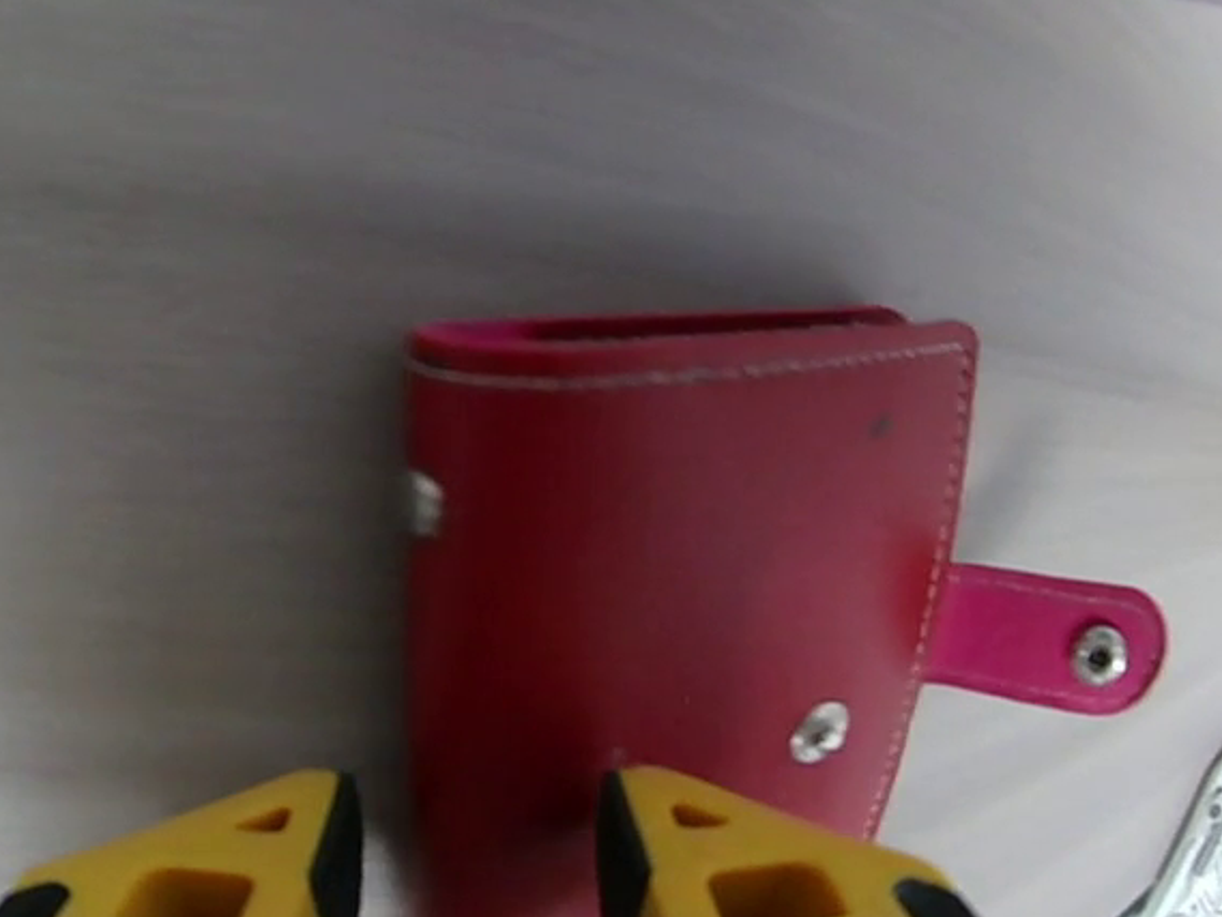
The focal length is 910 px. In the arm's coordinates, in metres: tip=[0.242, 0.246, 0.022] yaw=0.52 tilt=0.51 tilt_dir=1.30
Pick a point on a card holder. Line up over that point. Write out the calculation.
Card holder: at (677, 561)
Spot straight below the gripper: (516, 814)
Gap right in the image ~ 0.016 m
Gap up in the image ~ 0.029 m
Image right, in the arm's axes = (cos(yaw), sin(yaw)) = (cos(0.52), sin(0.52)) = (0.868, 0.497)
Image up, in the arm's axes = (-sin(yaw), cos(yaw)) = (-0.497, 0.868)
Move = gap right * image right + gap up * image up = 0.016 * (0.868, 0.497) + 0.029 * (-0.497, 0.868) = (-0.001, 0.033) m
Goal = tip + move = (0.242, 0.246) + (-0.001, 0.033) = (0.241, 0.279) m
Distance to move = sqrt((-0.001)**2 + 0.033**2) = 0.033 m
Lined up to begin with (within 0.02 m)? 0.033 >= 0.02, so no
